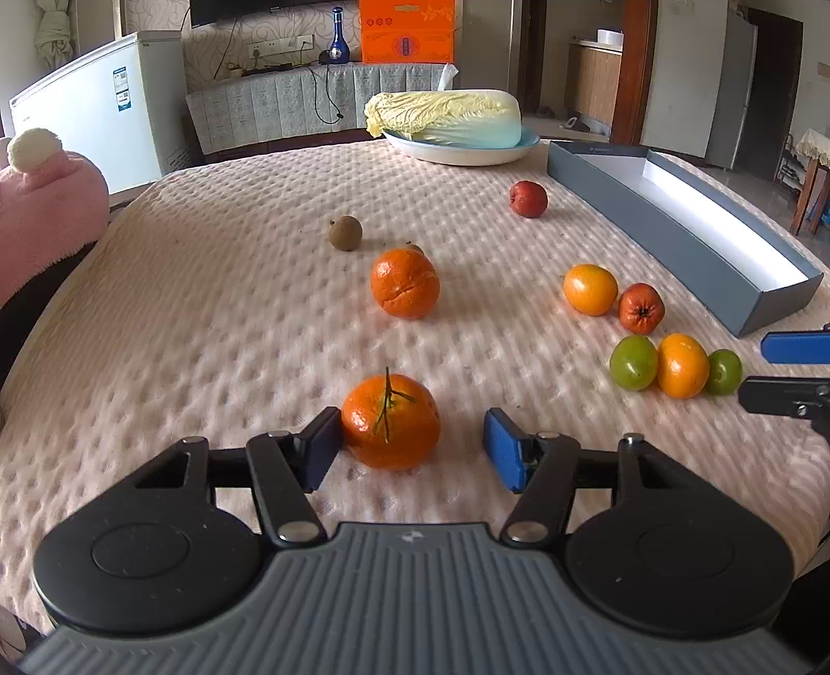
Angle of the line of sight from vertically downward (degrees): 47°
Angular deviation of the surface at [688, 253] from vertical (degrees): 6°
